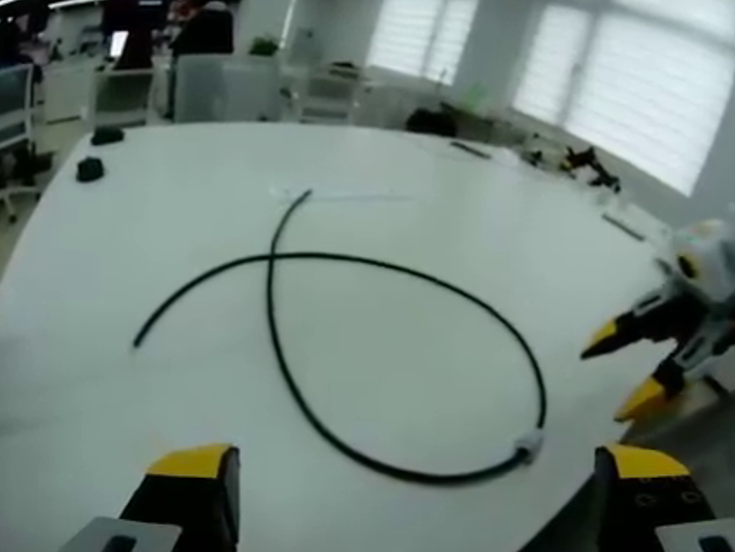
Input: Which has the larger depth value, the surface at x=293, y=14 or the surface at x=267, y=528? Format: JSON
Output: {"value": "surface at x=293, y=14"}
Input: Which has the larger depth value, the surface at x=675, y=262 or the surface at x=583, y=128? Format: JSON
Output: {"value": "surface at x=583, y=128"}
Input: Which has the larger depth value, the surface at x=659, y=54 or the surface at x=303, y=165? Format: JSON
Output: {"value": "surface at x=659, y=54"}
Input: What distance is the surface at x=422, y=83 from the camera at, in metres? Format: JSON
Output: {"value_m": 3.28}
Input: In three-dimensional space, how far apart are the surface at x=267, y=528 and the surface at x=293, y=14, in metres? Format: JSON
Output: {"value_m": 6.96}
